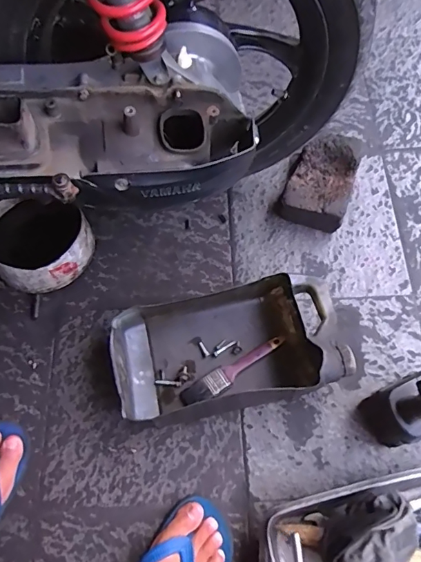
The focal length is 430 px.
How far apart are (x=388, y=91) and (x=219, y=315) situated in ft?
1.917

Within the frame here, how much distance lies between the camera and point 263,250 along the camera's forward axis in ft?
2.487

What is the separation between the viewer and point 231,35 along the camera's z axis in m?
0.561

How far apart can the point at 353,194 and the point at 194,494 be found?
566 mm

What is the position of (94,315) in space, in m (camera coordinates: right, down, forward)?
(-0.195, 0.057, 0.728)

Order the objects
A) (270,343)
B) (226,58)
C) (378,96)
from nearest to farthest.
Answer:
(226,58) < (270,343) < (378,96)

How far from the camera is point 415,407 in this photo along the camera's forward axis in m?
0.544

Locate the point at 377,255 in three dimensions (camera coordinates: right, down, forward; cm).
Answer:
(28.8, -4.3, 74.8)

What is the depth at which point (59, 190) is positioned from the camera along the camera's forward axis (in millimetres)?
440

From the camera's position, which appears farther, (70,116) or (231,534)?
(231,534)

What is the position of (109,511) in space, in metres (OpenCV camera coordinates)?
(-0.143, 0.326, 0.614)

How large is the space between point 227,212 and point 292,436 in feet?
1.293

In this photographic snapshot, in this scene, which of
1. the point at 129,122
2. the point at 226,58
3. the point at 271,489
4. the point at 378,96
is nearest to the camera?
the point at 129,122

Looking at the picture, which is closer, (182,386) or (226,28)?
(226,28)

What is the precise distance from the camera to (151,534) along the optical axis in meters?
0.600

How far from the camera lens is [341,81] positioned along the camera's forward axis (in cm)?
57.5

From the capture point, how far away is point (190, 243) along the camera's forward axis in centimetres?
76.9

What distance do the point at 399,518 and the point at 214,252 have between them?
1.535 ft

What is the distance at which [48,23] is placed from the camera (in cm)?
47.7

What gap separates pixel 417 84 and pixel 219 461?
32.10 inches

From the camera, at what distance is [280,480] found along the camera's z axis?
24.41 inches

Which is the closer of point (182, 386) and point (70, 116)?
point (70, 116)

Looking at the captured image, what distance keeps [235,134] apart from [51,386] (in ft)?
1.536
